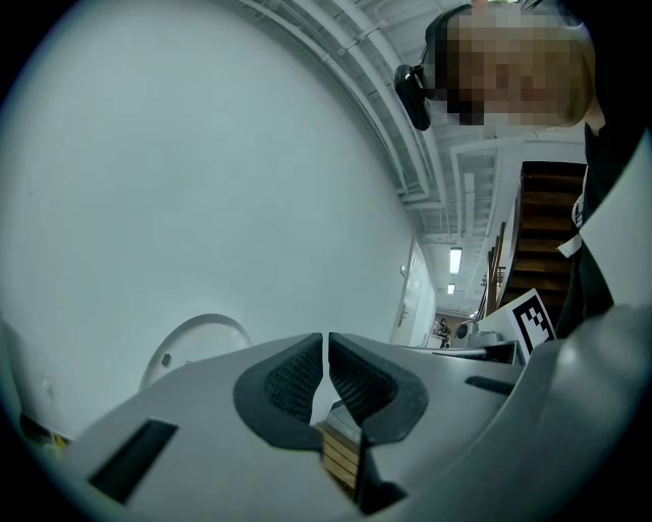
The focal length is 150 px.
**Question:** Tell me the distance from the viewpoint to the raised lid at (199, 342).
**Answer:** 37.9 centimeters

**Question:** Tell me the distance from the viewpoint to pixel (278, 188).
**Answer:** 63.8 centimeters

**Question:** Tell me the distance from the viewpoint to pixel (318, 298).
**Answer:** 83.0 centimeters

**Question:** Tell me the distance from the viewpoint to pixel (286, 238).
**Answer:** 68.2 centimeters

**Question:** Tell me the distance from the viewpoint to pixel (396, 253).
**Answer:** 166.8 centimeters

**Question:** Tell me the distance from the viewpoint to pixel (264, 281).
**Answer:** 60.9 centimeters

